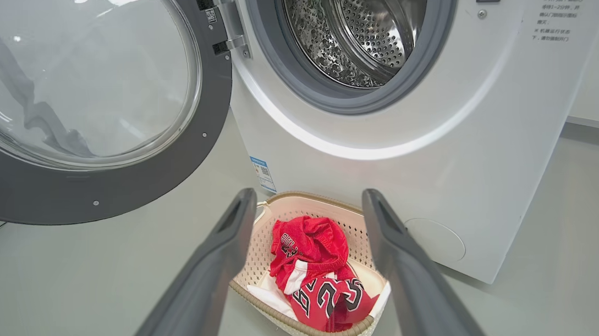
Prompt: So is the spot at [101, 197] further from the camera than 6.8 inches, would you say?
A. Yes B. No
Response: A

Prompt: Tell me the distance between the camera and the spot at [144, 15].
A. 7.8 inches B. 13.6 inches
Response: B

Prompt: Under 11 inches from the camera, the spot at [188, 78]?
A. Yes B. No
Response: B

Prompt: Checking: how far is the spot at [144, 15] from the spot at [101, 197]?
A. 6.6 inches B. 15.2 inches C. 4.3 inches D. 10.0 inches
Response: D

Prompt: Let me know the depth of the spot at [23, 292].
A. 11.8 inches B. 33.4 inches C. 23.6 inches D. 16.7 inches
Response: C

